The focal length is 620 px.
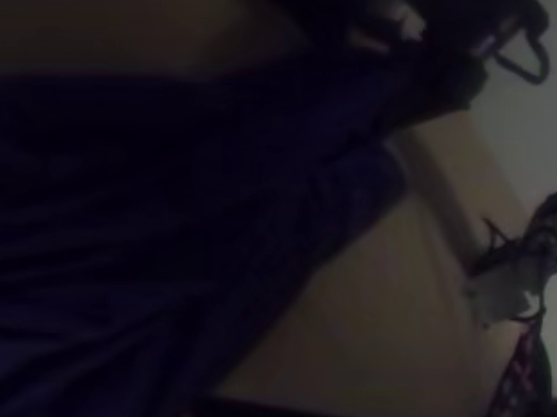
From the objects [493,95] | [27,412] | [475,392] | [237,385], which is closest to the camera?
[27,412]

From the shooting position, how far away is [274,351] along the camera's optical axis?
416 mm

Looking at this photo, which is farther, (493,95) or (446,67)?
(493,95)

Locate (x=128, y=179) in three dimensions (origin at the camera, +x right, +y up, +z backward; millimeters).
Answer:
(-91, 17, -367)

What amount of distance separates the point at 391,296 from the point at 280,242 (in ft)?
0.502

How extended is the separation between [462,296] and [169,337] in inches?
15.60

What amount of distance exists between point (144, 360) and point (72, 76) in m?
0.188

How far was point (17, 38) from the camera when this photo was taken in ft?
1.280

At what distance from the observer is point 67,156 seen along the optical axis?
0.341 metres

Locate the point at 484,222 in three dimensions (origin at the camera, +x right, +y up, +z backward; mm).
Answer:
(266, -13, -753)

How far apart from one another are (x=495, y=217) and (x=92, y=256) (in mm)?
611

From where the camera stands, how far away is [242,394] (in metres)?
0.381

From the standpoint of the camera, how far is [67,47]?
0.416 m

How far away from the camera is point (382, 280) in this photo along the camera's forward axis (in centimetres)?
54.0

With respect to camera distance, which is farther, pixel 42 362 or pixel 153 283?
pixel 153 283

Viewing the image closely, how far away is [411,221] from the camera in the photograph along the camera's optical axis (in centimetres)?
62.0

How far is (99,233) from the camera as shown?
33.3cm

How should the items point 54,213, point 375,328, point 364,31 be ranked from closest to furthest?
point 54,213 < point 375,328 < point 364,31

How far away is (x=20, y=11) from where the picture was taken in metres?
0.404

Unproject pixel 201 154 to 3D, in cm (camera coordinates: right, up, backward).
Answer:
(-5.2, 3.6, -42.0)

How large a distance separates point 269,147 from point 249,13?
201 millimetres

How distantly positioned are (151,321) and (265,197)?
0.145m

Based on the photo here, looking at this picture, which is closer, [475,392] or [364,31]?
[475,392]
